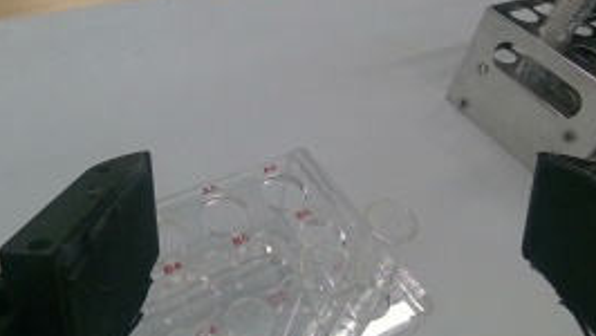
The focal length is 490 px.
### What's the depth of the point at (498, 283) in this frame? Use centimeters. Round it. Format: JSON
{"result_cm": 25}

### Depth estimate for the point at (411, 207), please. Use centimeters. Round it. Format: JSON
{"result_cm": 28}

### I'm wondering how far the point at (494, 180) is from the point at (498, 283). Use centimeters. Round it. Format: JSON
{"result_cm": 8}

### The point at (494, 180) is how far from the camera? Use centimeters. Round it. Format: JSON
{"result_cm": 30}

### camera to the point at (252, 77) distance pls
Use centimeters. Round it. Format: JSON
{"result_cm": 34}

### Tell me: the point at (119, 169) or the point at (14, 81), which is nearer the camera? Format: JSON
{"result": "point at (119, 169)"}

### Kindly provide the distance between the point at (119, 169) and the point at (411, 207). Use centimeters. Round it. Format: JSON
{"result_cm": 21}

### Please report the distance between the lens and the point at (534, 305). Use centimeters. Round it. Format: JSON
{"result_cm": 24}

